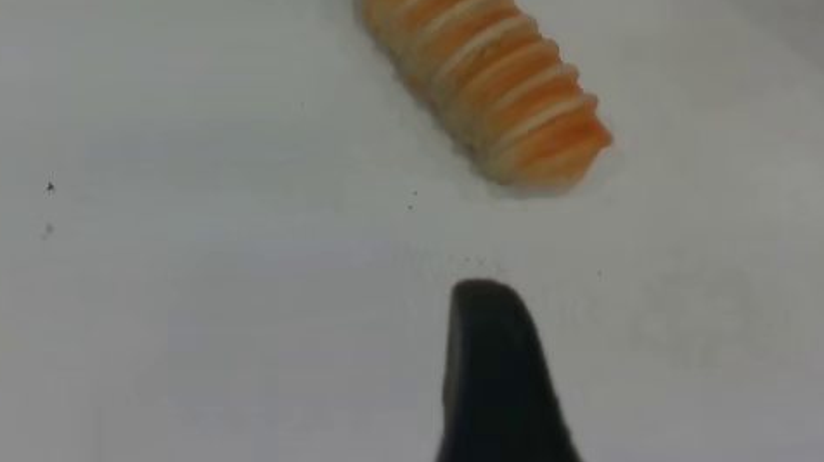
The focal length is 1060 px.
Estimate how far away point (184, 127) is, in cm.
50.1
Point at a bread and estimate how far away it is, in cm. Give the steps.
Position in the image: (495, 83)
Opposite edges: (429, 104), (532, 17)
Size in pixels = sqrt((532 - 429)^2 + (104 - 17)^2) = 135 px
Actual size: about 6.2 cm
Depth = focal length * actual size / size in pixels = 1060 * 6.2 / 135 = 48.7 cm
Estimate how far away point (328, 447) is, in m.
0.437
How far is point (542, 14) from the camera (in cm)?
53.7
